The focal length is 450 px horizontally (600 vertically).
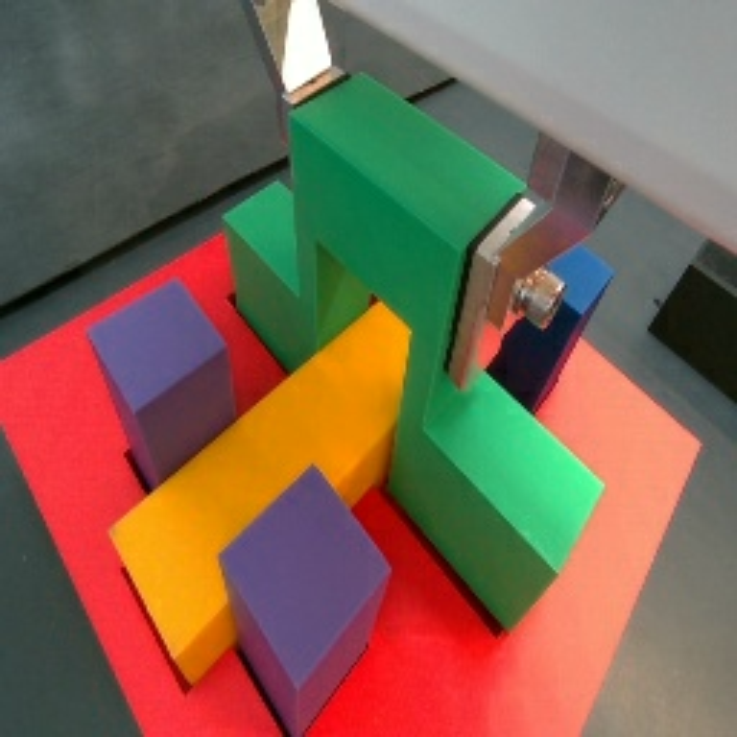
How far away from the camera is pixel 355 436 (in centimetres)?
16.0

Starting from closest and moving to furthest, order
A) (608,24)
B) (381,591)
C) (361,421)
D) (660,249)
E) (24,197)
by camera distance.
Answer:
1. (608,24)
2. (381,591)
3. (361,421)
4. (24,197)
5. (660,249)

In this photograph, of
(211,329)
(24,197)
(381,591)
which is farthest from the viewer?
(24,197)

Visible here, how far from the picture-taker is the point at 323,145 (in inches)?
4.81

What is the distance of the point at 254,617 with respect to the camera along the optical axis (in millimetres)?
103

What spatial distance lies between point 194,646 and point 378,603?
52 mm

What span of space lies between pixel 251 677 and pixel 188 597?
0.047m

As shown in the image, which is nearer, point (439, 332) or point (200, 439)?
point (439, 332)

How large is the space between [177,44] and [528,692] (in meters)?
0.356

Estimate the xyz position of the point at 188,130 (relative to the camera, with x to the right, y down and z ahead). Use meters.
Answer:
(-0.124, -0.131, 0.324)

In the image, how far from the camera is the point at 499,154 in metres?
0.433

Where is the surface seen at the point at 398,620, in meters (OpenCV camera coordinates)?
(0.014, 0.066, 0.158)

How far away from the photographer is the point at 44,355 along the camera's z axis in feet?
0.633

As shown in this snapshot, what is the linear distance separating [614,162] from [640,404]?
19.1cm

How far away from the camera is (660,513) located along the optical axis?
0.629ft

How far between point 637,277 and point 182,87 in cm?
36.6

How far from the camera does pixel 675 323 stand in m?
0.314

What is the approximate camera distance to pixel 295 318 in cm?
18.0

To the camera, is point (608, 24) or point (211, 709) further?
point (211, 709)

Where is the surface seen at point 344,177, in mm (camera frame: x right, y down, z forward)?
(-4, -39, 121)

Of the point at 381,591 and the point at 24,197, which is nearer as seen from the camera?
the point at 381,591

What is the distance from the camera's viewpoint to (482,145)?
436mm

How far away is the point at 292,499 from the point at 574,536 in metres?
0.080
